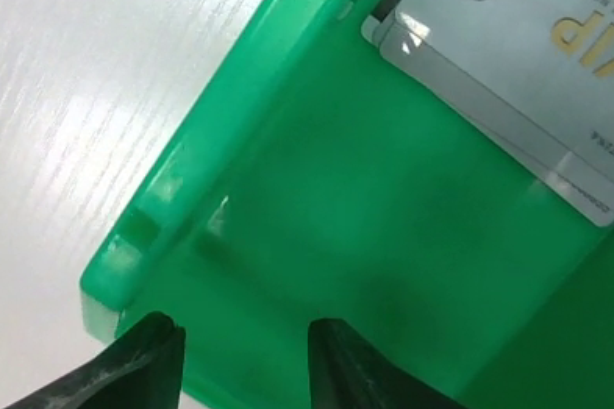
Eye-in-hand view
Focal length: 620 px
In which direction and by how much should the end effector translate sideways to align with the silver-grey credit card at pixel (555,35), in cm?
right by 7.9 centimetres

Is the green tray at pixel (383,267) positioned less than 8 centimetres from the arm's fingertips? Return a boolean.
true

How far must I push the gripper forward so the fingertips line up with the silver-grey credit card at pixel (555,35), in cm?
around 5.9 centimetres

